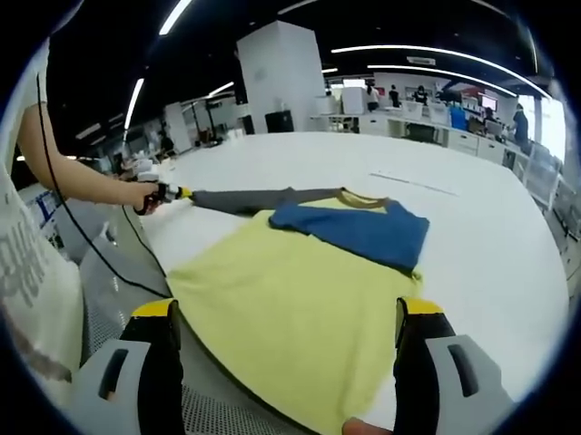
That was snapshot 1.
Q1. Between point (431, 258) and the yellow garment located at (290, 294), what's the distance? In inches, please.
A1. Approx. 9.2 inches

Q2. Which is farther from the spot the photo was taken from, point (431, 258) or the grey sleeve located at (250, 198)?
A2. The grey sleeve located at (250, 198)

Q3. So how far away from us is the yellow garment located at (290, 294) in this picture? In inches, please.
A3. Approx. 9.9 inches

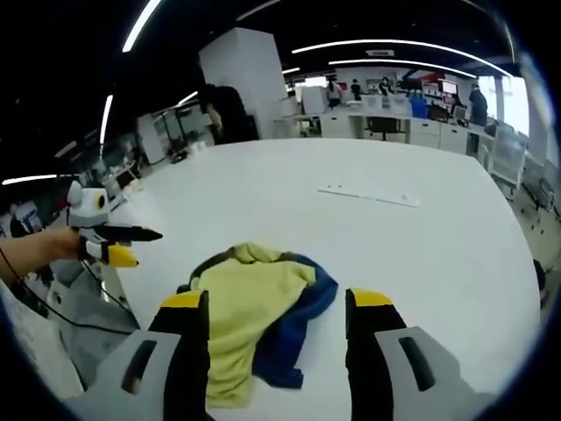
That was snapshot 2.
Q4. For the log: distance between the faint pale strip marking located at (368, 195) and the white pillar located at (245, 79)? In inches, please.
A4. Approx. 112.0 inches

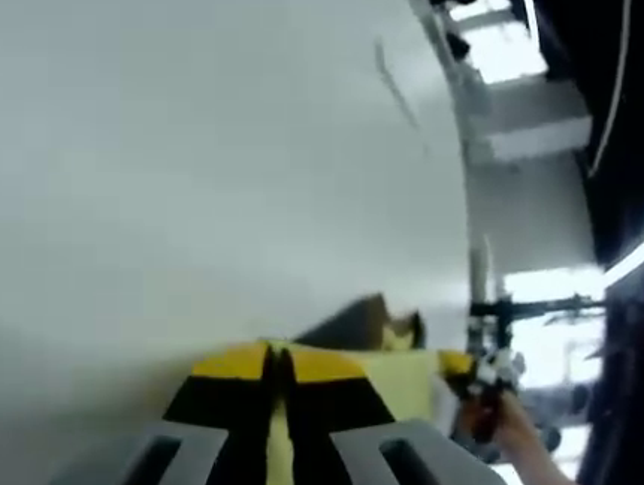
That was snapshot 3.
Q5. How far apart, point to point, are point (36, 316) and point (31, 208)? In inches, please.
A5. Approx. 1.3 inches

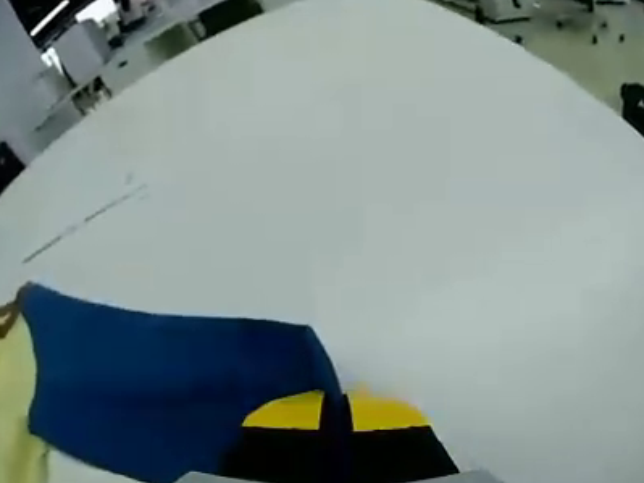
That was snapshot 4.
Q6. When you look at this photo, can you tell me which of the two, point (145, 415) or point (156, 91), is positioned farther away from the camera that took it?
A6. Point (156, 91)

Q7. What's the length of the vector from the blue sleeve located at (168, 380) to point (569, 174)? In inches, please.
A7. Approx. 11.0 inches

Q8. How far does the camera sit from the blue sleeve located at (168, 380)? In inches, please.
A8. Approx. 7.0 inches

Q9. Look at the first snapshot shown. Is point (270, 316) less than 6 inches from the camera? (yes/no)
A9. No

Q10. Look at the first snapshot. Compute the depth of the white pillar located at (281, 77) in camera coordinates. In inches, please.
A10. Approx. 95.8 inches

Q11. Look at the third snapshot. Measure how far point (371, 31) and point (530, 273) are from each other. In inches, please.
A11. Approx. 196.0 inches

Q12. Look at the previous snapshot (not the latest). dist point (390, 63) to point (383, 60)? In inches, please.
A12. Approx. 1.6 inches

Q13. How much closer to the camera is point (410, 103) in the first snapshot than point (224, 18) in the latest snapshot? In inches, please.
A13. 34.2 inches

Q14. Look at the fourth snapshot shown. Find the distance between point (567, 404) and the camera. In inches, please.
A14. Approx. 4.2 inches

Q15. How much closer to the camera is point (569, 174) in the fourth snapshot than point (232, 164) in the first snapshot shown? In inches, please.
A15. 27.1 inches

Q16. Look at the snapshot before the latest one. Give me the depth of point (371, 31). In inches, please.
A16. Approx. 13.8 inches

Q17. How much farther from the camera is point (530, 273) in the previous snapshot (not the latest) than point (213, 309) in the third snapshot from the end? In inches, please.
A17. 153.1 inches

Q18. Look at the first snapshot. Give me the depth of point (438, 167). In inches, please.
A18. Approx. 20.7 inches

